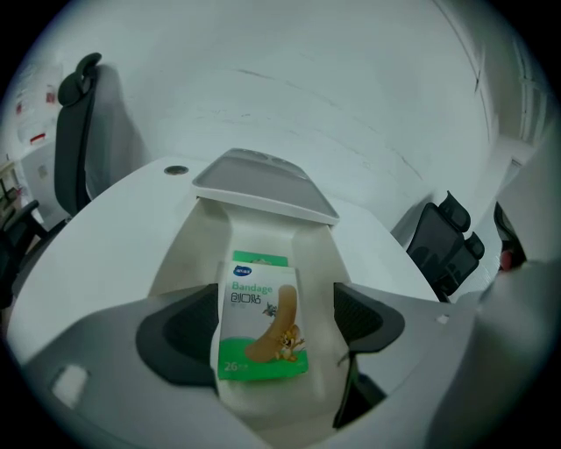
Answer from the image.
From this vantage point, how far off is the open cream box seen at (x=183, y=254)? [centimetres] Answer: It's roughly 10.7 cm from the lens.
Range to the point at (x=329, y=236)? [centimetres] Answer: Depth: 16.5 cm.
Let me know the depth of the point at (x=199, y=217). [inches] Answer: The depth is 5.4 in.
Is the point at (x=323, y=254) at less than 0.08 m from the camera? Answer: No
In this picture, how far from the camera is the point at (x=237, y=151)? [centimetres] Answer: Its depth is about 28.3 cm.
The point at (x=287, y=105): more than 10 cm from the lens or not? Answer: Yes
